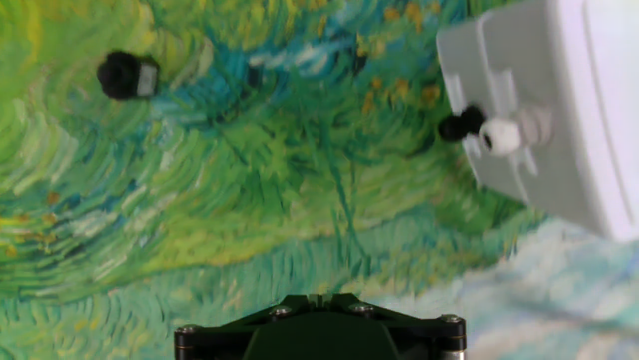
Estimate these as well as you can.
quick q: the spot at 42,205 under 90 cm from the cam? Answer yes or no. yes
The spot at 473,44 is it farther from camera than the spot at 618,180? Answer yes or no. yes
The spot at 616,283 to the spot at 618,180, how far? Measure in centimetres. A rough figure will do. 31 cm
